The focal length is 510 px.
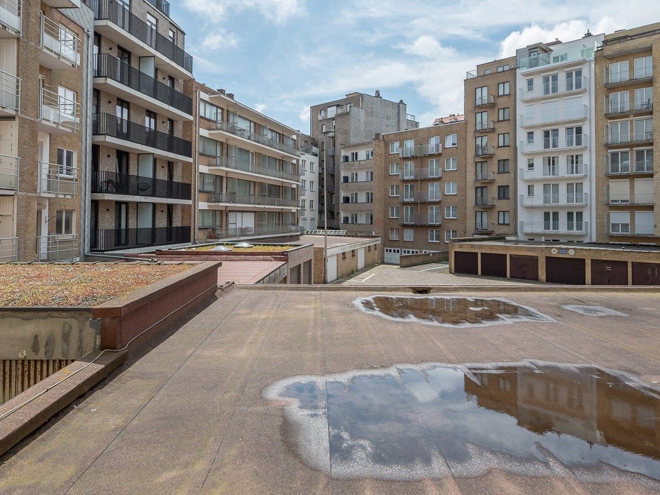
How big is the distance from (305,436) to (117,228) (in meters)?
27.3

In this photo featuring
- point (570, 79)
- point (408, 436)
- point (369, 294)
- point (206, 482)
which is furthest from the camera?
point (570, 79)

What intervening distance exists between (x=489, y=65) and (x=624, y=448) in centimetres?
6044

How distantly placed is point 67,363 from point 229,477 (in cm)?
453

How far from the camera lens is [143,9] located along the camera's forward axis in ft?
109

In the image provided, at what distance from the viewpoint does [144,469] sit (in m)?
4.01

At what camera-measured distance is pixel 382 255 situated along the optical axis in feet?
197

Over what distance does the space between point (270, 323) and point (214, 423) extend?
4.52m

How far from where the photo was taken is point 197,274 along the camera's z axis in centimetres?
1091

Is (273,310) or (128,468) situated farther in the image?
(273,310)

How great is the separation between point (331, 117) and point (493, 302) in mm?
69533

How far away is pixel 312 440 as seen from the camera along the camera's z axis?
458cm

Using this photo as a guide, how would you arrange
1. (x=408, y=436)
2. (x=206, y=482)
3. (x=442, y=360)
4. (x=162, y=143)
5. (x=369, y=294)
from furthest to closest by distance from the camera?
(x=162, y=143) → (x=369, y=294) → (x=442, y=360) → (x=408, y=436) → (x=206, y=482)

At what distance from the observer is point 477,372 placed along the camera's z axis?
6.65 m

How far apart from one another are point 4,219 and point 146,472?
19.0 meters

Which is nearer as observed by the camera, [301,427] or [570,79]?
[301,427]

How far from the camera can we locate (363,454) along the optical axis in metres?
4.32

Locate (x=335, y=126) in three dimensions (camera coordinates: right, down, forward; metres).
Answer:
(0.70, -17.80, 75.29)

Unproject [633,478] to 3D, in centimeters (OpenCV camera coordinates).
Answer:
(230, 176, 395)

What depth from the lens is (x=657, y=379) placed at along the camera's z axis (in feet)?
20.8

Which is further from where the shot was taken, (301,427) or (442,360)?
(442,360)

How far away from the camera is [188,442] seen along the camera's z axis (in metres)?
4.48

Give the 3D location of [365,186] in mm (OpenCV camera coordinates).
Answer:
(4670, -8165, 68471)
